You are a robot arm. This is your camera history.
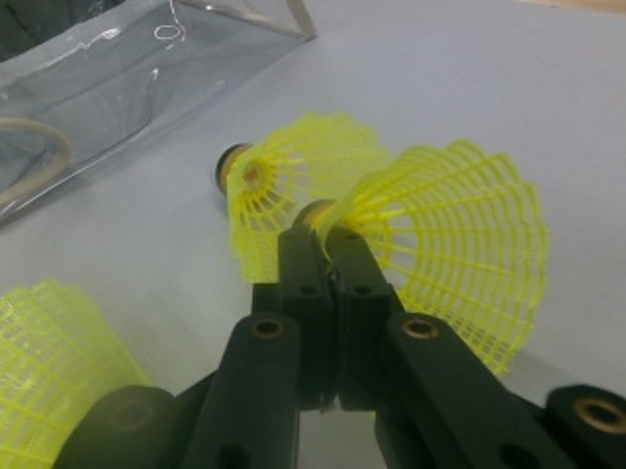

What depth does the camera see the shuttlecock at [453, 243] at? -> roughly 124 mm
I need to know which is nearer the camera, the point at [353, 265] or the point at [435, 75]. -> the point at [353, 265]
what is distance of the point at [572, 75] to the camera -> roughly 216 mm
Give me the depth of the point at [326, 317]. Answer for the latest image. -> roughly 76 mm
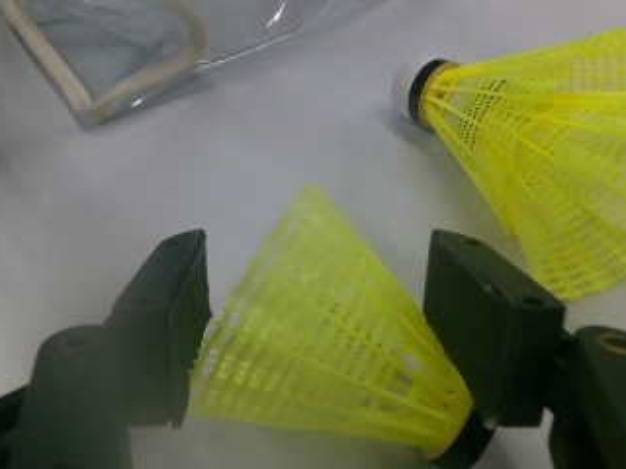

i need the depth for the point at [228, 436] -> roughly 116 mm
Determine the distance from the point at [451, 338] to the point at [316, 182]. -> roughly 97 mm
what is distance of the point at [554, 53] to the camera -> roughly 131 mm
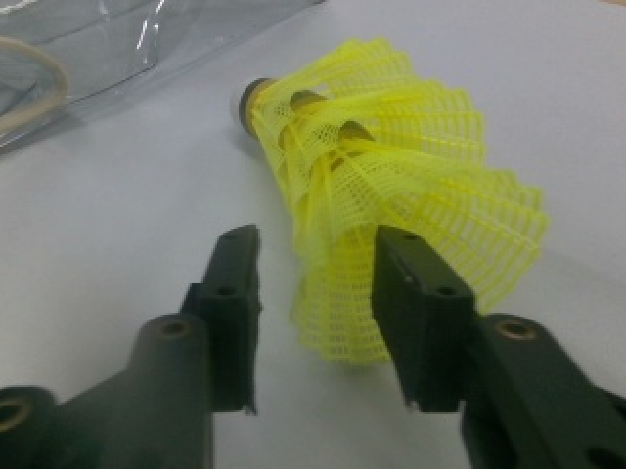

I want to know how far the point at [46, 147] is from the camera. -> roughly 204 mm
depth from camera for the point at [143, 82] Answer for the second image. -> roughly 198 mm
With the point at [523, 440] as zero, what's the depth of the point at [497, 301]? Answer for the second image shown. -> roughly -42 mm
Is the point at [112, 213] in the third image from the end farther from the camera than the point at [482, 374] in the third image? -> yep
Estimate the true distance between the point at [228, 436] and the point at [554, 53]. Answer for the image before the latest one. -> roughly 146 mm
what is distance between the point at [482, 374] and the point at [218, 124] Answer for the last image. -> roughly 176 mm
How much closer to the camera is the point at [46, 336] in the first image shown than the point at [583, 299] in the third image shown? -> 32 mm
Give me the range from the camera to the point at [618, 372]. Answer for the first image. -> roughly 125 mm
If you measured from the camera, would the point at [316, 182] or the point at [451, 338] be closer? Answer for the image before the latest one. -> the point at [451, 338]
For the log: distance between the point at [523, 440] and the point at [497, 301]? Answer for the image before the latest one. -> roughly 64 mm
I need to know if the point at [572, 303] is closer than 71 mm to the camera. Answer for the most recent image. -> nope
